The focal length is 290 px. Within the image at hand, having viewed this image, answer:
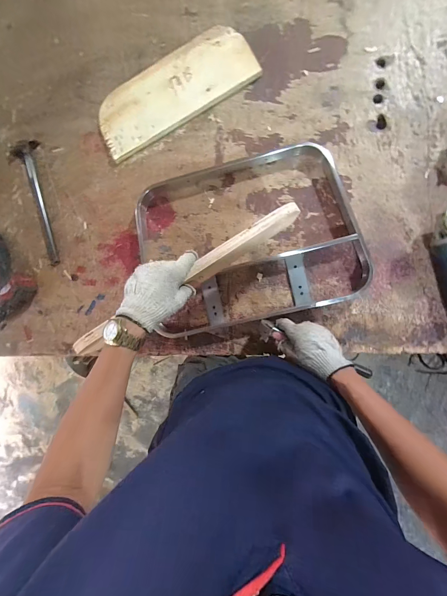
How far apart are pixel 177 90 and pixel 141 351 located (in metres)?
0.58

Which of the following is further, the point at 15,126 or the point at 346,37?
the point at 15,126

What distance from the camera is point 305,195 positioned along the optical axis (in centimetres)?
62.3

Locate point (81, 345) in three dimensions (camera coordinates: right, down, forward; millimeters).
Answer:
(-233, 78, 472)

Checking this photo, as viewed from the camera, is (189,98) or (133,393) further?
(133,393)

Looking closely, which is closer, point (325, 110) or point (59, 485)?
point (59, 485)

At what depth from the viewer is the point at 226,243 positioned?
1.511ft

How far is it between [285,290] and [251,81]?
45.6cm

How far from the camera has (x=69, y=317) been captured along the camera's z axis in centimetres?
67.2

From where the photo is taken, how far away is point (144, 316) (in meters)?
0.41

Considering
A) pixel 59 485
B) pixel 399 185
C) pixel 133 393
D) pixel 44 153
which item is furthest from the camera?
pixel 133 393

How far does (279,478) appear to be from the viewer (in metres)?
0.27

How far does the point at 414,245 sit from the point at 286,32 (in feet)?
1.75

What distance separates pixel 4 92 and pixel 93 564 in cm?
92.6

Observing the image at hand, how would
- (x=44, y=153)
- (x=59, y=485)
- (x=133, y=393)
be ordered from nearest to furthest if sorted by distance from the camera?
(x=59, y=485) → (x=44, y=153) → (x=133, y=393)

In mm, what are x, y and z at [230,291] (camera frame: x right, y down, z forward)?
(16, -15, 641)

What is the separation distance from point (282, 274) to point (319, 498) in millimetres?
438

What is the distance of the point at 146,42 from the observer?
64.1 cm

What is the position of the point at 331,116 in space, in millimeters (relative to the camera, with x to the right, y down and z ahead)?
(230, -385, 611)

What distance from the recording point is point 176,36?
640 millimetres

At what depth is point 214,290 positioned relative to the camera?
0.64 metres

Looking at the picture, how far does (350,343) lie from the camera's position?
2.010ft

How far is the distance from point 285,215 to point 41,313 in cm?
60.0
